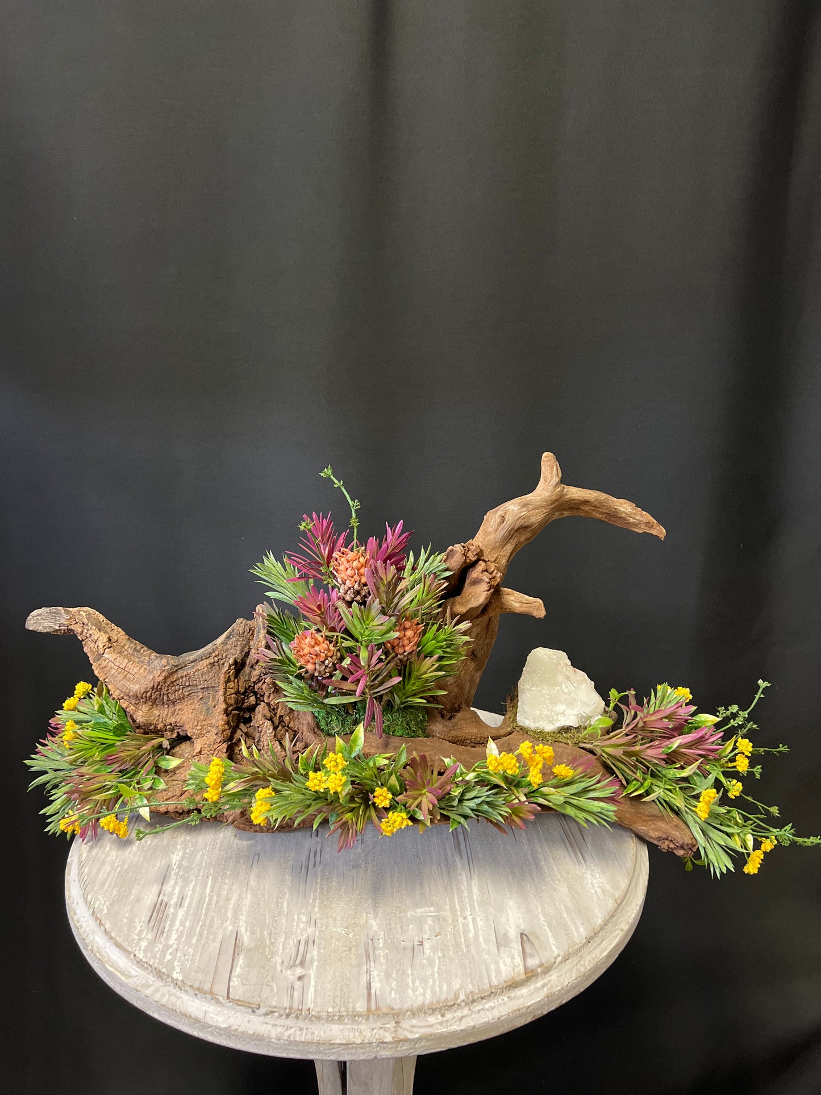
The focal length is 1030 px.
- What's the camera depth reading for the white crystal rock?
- 41.7 in
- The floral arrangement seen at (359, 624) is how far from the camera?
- 37.5 in
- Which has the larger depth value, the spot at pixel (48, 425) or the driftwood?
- the spot at pixel (48, 425)
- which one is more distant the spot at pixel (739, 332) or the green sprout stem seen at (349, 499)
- the spot at pixel (739, 332)
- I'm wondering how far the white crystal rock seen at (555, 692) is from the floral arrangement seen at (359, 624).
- 9.3 in
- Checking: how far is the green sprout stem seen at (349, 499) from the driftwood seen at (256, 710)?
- 9.1 in
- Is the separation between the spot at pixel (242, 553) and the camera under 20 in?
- no
